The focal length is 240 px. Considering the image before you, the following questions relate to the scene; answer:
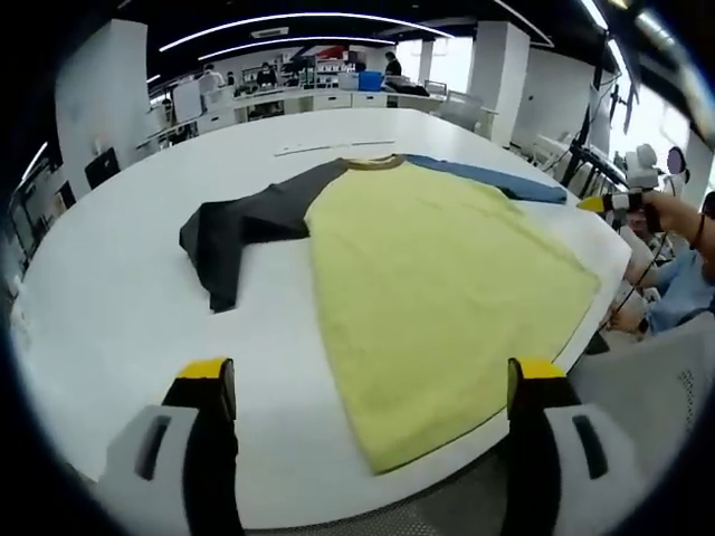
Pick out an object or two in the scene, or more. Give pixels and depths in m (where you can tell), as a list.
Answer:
- shirt [436,279]: 0.216 m
- white table [112,313]

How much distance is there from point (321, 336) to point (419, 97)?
291.8 cm

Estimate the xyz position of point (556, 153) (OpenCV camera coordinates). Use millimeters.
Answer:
(1687, -984, 1425)

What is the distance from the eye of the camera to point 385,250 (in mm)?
240

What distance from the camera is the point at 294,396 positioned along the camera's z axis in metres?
0.141

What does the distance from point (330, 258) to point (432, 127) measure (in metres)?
0.701

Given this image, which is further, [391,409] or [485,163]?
[485,163]

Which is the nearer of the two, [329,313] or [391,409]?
[391,409]

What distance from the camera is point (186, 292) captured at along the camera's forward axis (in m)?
0.195

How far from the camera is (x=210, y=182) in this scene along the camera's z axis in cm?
37.2

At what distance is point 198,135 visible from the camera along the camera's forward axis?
5.071ft

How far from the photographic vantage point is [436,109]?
2.469 meters

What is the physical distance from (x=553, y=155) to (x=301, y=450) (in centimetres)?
259.7

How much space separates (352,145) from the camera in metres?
0.491

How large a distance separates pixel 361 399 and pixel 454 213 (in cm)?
25.3

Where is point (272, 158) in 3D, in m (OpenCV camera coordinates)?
(-0.205, -0.226, 0.440)

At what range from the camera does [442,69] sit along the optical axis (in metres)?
3.808
